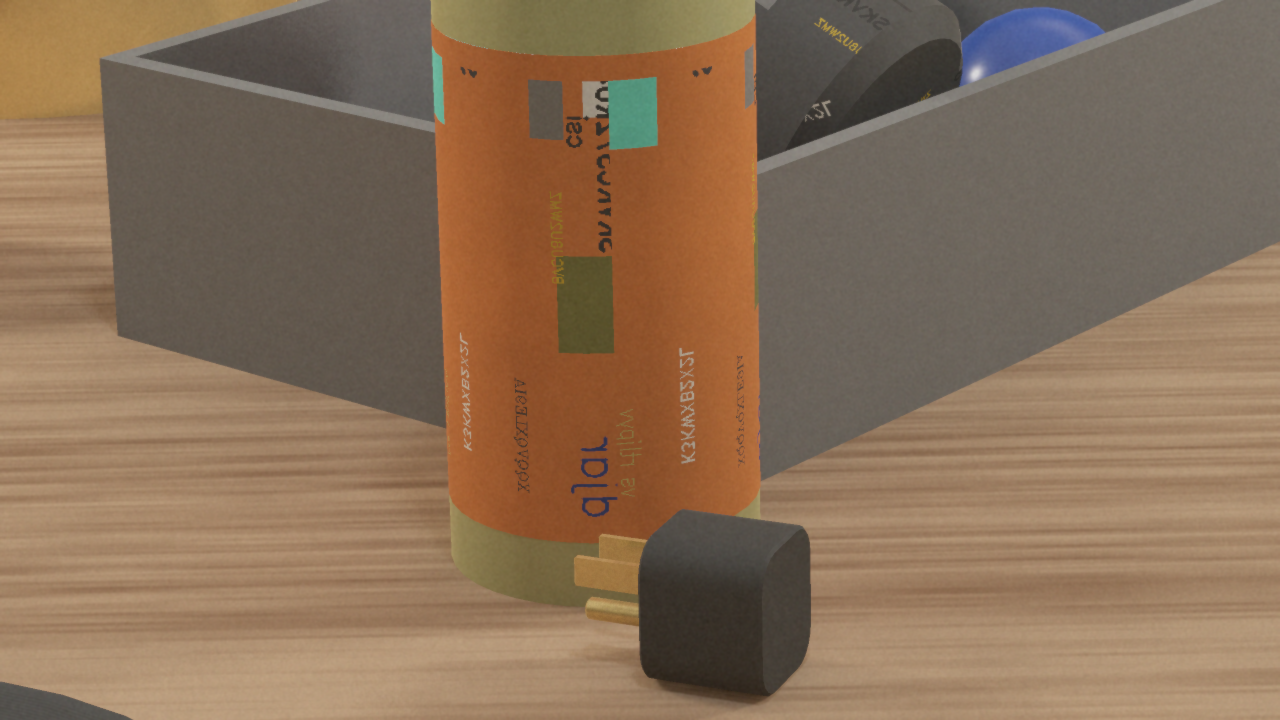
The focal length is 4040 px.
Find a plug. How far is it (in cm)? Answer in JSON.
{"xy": [710, 598], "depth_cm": 82.2}
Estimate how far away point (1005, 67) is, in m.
1.106
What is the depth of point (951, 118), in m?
0.978
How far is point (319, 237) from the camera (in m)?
0.997
